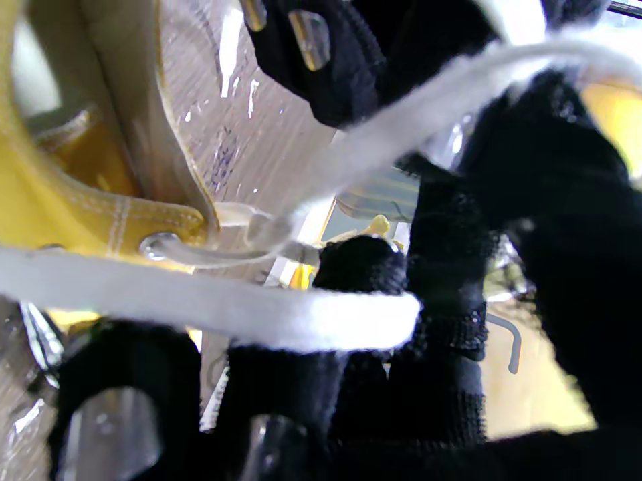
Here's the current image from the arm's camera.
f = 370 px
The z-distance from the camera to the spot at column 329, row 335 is 8.0 centimeters.
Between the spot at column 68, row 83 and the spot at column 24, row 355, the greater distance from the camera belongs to the spot at column 24, row 355.
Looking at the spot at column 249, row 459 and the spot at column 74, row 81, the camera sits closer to the spot at column 249, row 459.
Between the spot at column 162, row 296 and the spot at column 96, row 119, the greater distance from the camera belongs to the spot at column 96, row 119.
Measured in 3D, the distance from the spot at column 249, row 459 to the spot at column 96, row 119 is 13.9 centimeters.
